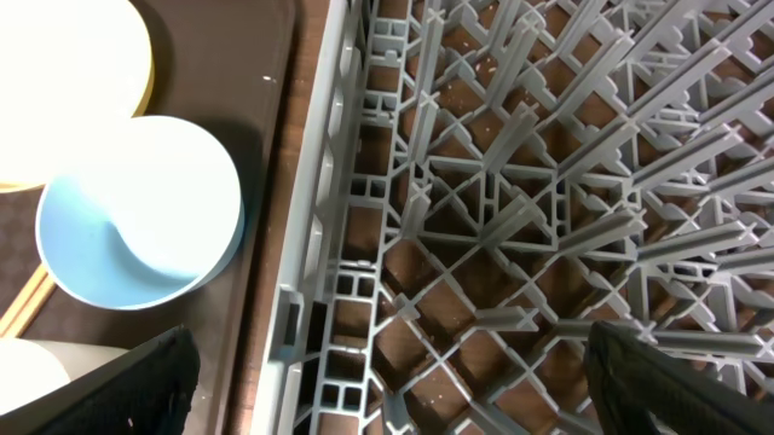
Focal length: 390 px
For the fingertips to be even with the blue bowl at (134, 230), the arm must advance 16.8 centimeters.
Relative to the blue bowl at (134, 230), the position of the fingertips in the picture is lower.
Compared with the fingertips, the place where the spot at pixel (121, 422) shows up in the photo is lower.
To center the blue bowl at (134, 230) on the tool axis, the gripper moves 17.3 centimeters left and 5.0 centimeters down.
